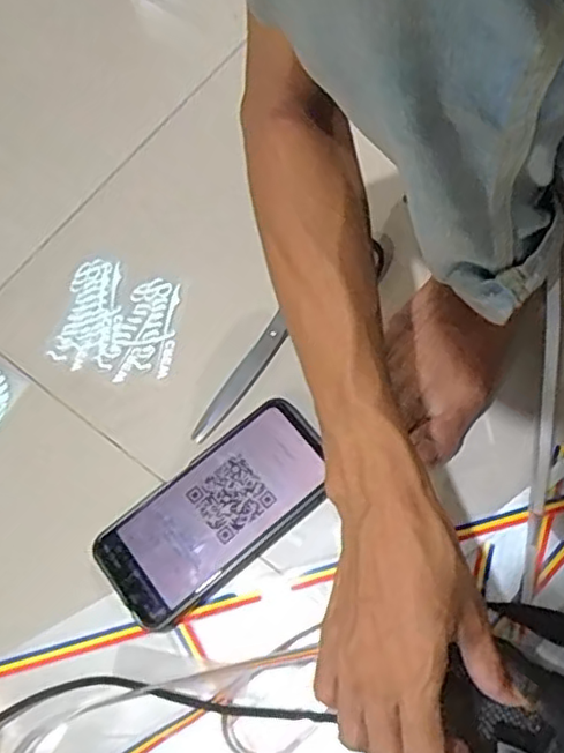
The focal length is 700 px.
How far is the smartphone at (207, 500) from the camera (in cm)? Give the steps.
Edges: (118, 596), (318, 435)
Real size across the view ≈ 17.4 cm
Apparent size = sqrt((318 - 118)^2 + (596 - 435)^2) = 257 px
Depth = focal length * real size / apparent size = 700 * 17.4 / 257 = 47.4 cm
